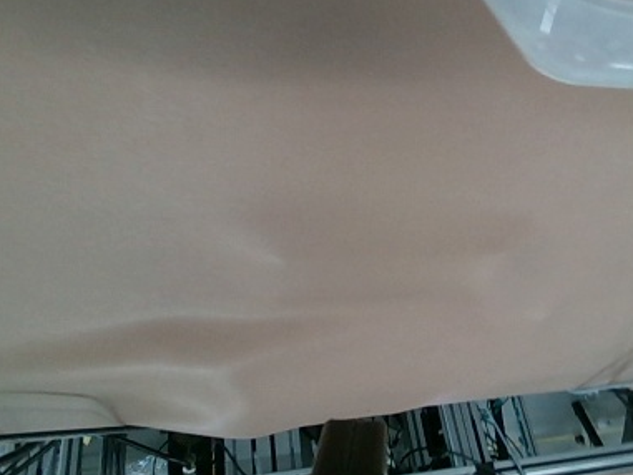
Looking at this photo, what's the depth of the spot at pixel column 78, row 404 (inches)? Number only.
24.2
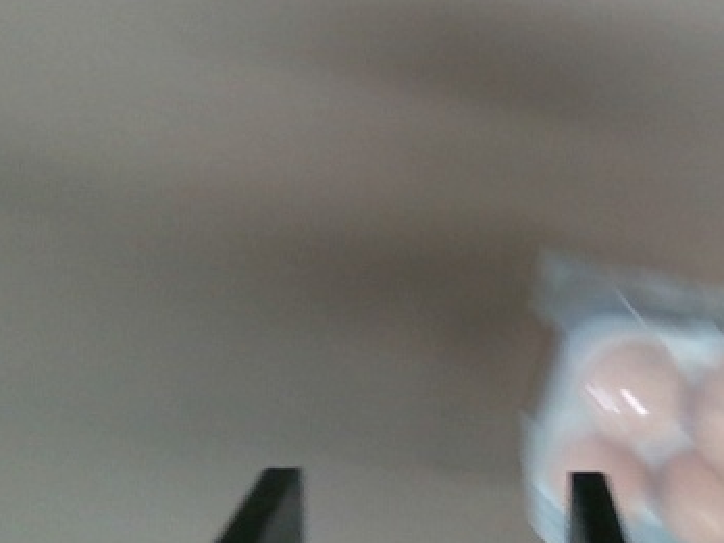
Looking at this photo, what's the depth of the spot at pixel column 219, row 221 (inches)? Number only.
13.5
